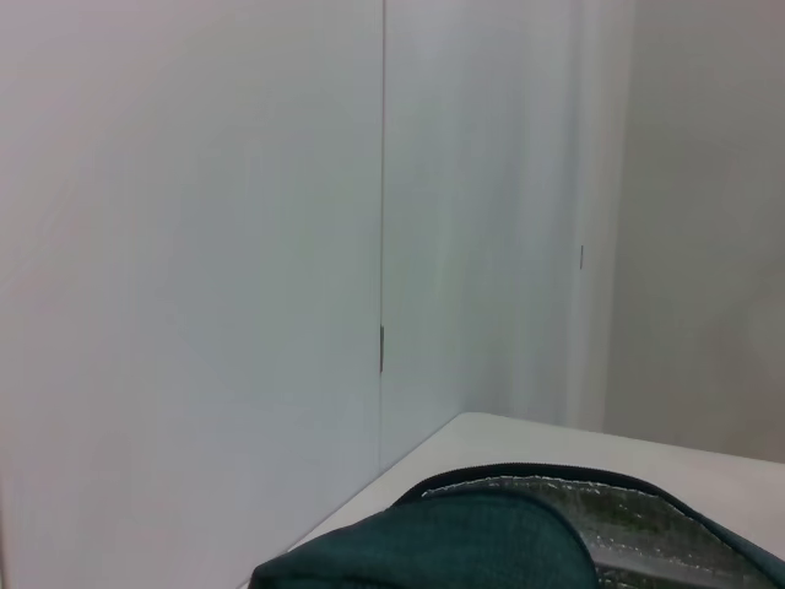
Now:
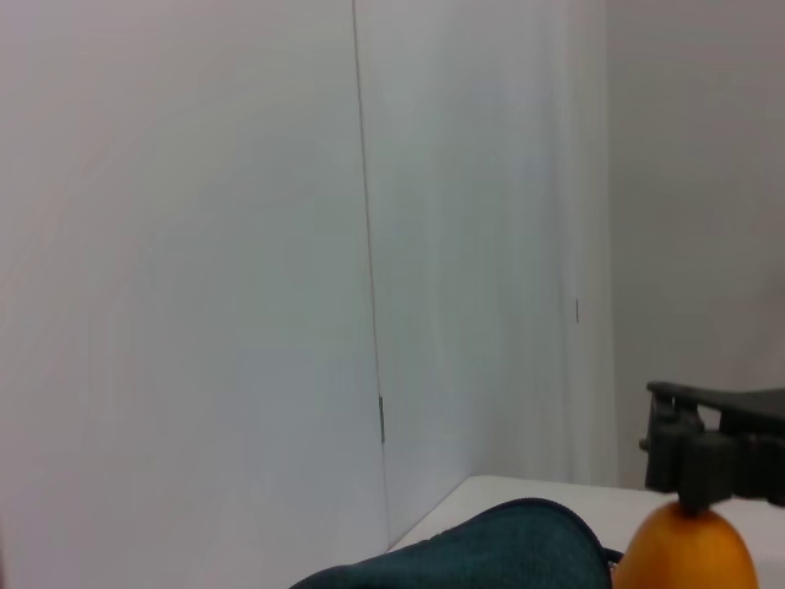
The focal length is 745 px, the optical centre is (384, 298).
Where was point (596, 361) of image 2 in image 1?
[594, 308]
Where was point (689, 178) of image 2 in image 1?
[708, 130]
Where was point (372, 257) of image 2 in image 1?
[384, 183]
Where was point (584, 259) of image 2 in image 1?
[593, 205]
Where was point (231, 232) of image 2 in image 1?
[243, 143]
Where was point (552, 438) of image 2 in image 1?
[544, 381]
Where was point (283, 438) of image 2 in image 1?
[284, 360]
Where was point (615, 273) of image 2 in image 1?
[621, 221]
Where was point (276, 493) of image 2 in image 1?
[273, 414]
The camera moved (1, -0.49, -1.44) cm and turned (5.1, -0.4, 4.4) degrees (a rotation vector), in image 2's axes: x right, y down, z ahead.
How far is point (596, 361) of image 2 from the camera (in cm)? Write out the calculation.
In image 1: (594, 308)
Lens distortion: small
Corrected for the turn = (594, 308) rotated by (-5.1, 0.4, -4.4) degrees = (603, 358)
Parallax in x = 603 - 596 = 7 px, too small to triangulate
Depth ~ 157.2 cm
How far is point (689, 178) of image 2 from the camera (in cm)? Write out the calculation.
In image 1: (708, 130)
Lens distortion: small
Corrected for the turn = (708, 130) rotated by (-5.1, 0.4, -4.4) degrees = (697, 174)
Parallax in x = 697 - 689 = 8 px, too small to triangulate
Depth ~ 166.9 cm
